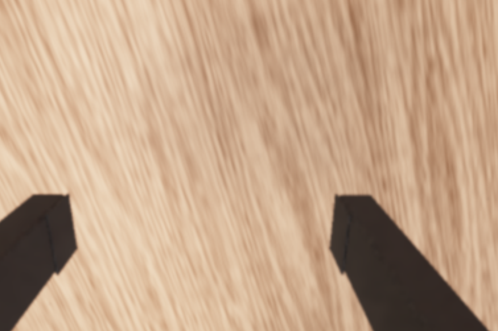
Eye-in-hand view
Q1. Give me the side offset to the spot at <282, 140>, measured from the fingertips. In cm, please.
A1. Right 4.5 cm

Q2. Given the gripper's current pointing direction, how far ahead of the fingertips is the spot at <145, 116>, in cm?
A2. 10.7 cm

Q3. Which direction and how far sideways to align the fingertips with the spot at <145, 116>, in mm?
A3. Left 47 mm

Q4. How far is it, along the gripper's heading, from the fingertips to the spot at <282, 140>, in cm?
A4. 10.6 cm

